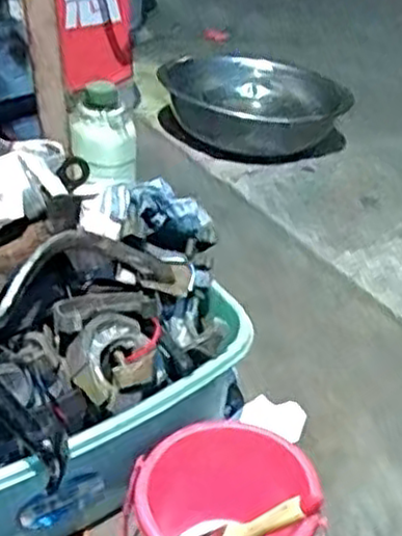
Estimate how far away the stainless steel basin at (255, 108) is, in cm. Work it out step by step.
Edge pixels: (156, 73), (350, 109)
Physical size ≈ 36.3 cm
Size in the image = √((350 − 156)² + (109 − 73)²) = 197 px
Focal length ≈ 760 px
Depth = focal length × physical size / size in the image = 760 × 36.3 / 197 = 140.0 cm
